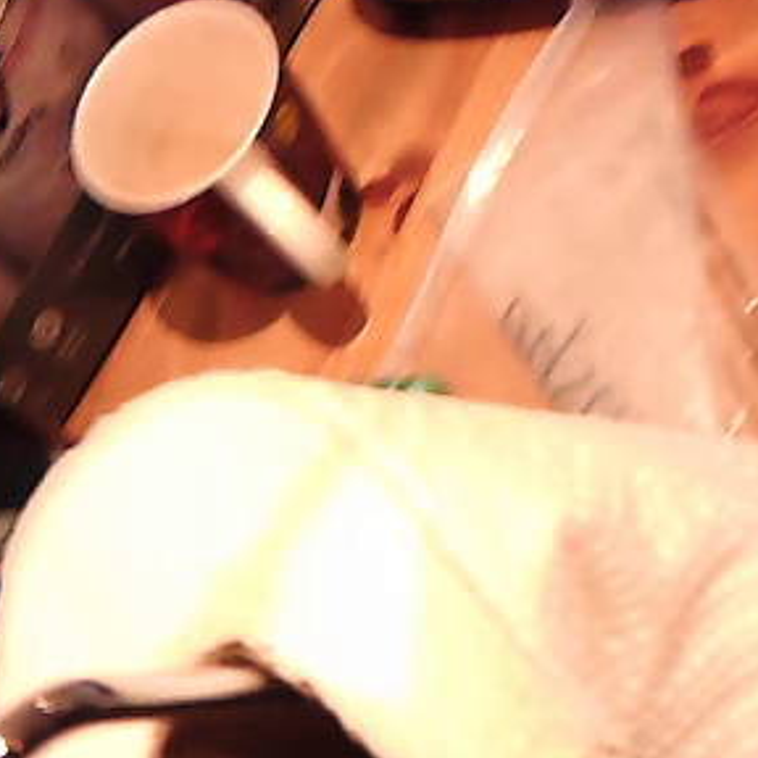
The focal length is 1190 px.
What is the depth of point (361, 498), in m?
0.10
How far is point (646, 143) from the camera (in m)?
0.43
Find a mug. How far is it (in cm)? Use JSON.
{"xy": [196, 138], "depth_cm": 41.3}
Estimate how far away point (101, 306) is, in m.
0.48
